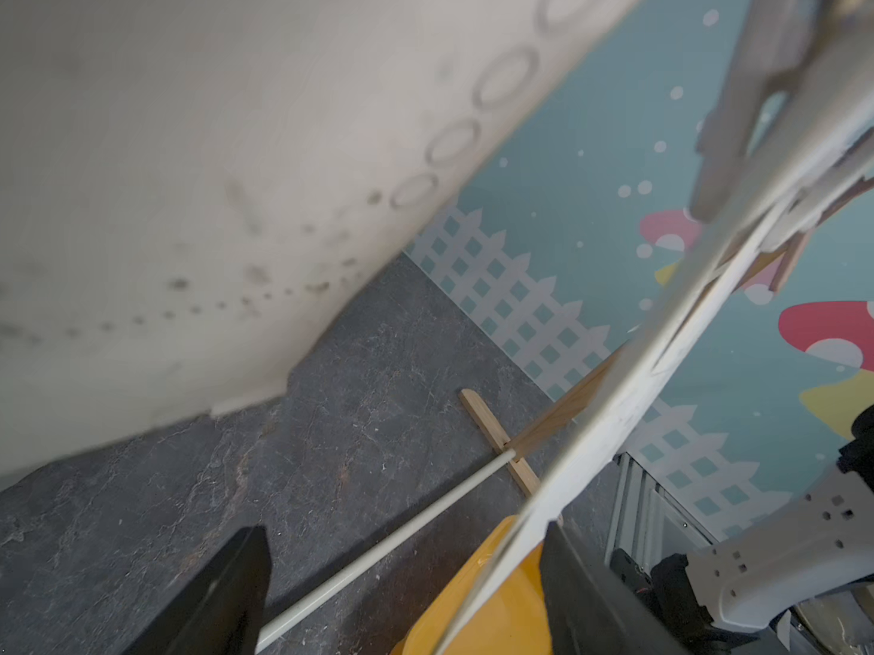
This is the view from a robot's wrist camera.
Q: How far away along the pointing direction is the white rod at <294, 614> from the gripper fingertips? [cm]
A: 13.8 cm.
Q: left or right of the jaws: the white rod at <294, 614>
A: Left.
